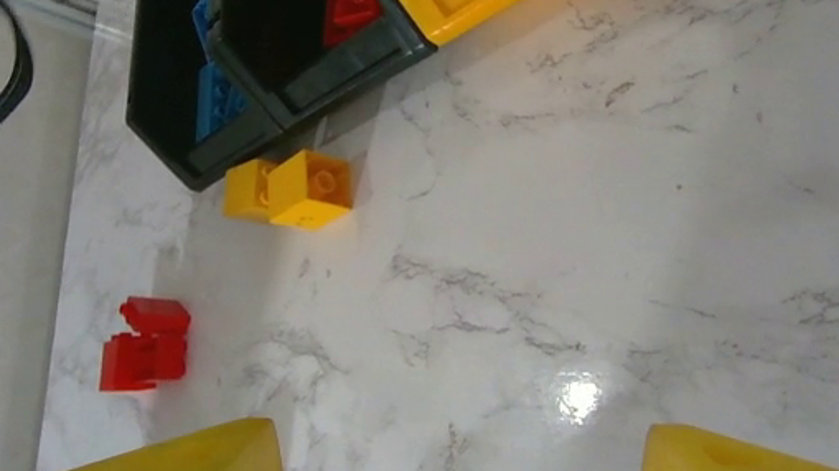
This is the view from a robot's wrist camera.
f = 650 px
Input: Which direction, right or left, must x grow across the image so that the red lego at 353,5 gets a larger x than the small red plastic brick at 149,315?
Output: Right.
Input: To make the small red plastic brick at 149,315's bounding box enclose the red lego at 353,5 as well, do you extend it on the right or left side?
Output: Right.
